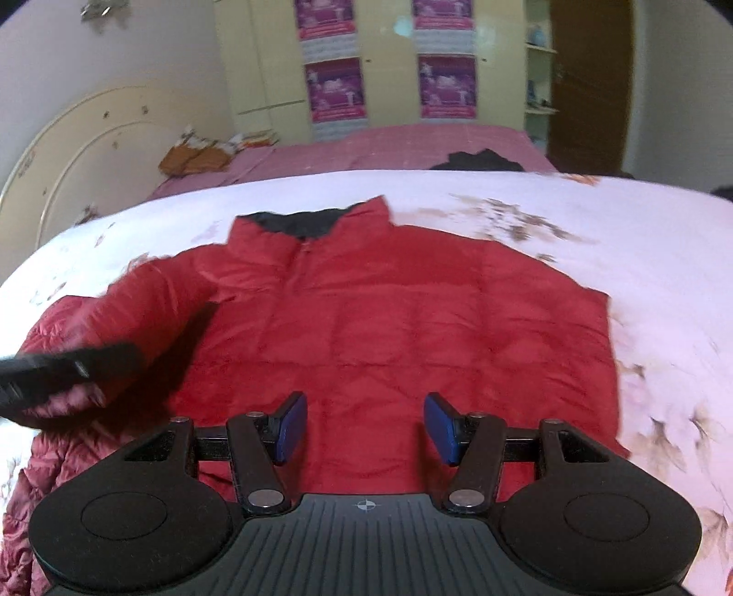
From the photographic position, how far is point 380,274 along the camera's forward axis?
0.285 m

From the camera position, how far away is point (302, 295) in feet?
0.894

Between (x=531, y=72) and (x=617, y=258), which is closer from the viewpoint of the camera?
(x=617, y=258)

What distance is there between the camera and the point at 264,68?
171.3 centimetres

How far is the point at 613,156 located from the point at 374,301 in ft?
10.685

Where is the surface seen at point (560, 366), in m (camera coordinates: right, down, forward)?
(0.117, 0.029, 0.191)

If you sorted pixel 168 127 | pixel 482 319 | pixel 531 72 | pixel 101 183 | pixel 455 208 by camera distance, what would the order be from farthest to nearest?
pixel 531 72 → pixel 168 127 → pixel 101 183 → pixel 455 208 → pixel 482 319

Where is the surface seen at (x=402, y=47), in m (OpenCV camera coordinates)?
(0.189, -1.647, 1.624)

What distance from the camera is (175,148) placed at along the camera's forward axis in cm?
135.8

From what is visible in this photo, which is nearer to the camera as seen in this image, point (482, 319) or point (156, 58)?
point (482, 319)

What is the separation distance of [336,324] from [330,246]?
0.360ft

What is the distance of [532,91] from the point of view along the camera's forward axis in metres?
2.002

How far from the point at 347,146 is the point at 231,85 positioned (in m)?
1.166

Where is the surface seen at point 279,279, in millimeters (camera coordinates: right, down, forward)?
(-80, -35, 293)

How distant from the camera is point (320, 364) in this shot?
0.695 feet

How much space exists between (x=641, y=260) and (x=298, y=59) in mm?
2222

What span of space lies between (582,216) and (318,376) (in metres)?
0.368

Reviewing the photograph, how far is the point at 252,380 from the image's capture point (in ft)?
0.682

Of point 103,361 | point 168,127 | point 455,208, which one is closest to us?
point 103,361

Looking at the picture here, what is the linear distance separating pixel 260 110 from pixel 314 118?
0.377m

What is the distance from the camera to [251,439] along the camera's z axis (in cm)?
8.2

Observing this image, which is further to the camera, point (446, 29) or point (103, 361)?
point (446, 29)

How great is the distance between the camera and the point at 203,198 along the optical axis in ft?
1.639
